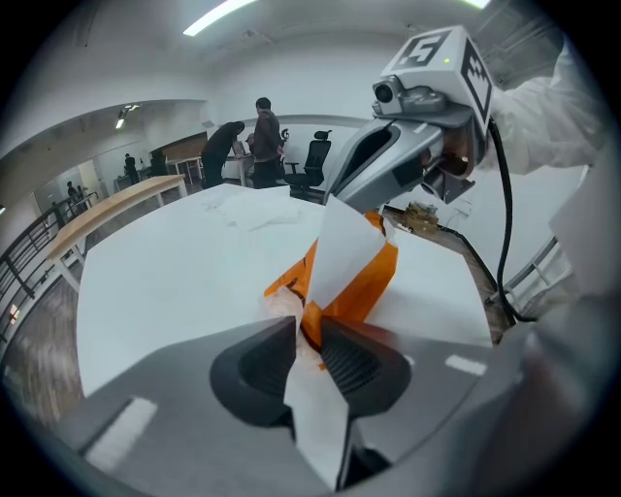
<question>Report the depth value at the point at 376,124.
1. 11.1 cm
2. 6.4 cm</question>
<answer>1</answer>
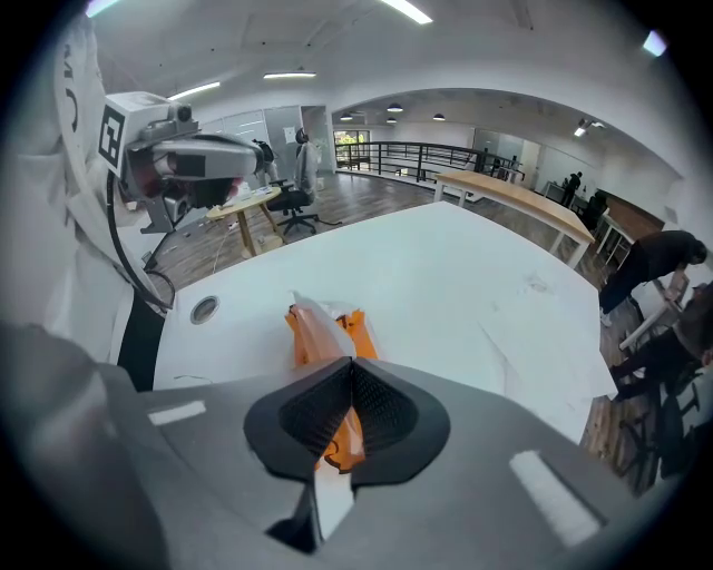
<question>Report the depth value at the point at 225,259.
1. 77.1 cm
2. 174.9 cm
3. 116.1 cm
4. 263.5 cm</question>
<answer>2</answer>
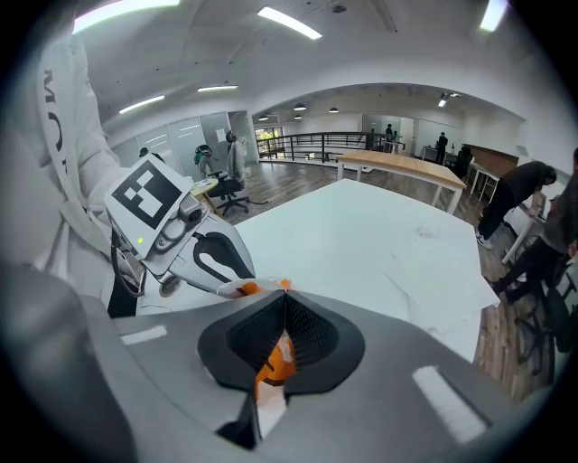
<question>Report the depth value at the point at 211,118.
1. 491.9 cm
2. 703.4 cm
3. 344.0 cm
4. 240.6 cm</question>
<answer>3</answer>
